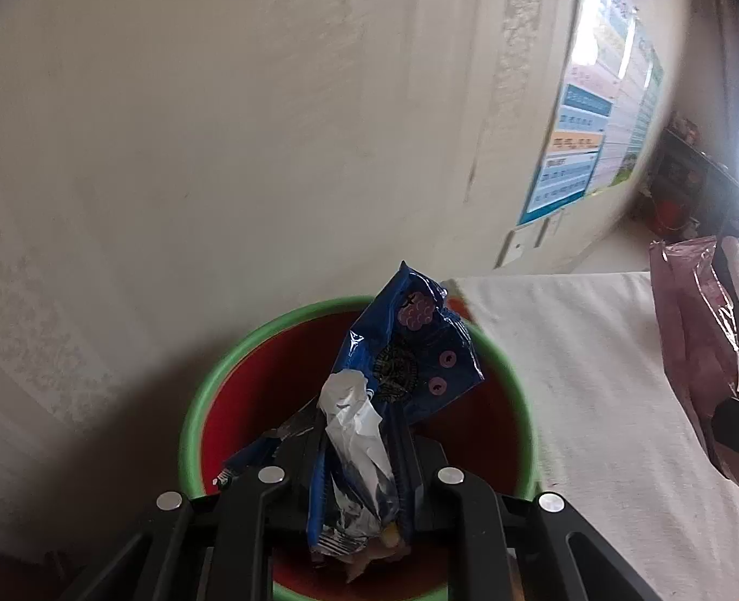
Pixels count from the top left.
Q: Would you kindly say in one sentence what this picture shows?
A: It shows a black gripper with a crumpled blue and silver wrapper over a red container with a green rim, next to a cloth-covered surface.
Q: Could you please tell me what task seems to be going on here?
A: The gripper seems to be putting wrappers into or taking them out of a container.
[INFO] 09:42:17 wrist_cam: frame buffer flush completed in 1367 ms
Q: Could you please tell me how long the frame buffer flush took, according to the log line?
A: 1367 ms
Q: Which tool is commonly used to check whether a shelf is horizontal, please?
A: A spirit level
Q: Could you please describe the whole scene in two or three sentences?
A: A black gripper is at a crumpled blue and silver wrapper, over a round container with a green rim and a red inside. The container stands against a pale patterned wall, beside a surface covered with a whitish cloth. A shiny pink wrapper is at the right edge, and printed posters hang on the wall farther back.
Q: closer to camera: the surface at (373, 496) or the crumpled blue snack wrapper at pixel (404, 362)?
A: surface at (373, 496)
